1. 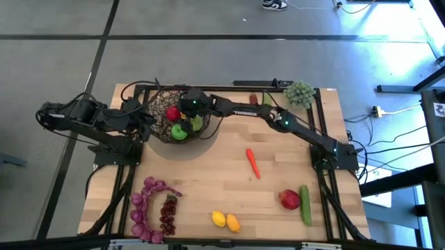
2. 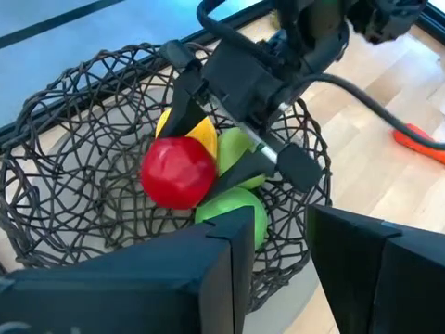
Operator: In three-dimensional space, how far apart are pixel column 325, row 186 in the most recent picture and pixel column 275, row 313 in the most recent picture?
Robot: About 15.8 cm.
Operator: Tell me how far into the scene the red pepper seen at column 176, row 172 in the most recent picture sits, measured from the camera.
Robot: About 26.9 cm.
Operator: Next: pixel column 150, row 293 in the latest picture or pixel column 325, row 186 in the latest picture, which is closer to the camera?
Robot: Pixel column 150, row 293 in the latest picture.
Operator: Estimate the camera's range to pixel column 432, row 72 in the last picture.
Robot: About 60.3 cm.
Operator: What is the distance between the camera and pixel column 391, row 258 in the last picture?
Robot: About 5.8 cm.
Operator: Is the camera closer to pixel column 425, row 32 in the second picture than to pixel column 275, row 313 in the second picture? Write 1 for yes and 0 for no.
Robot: 0
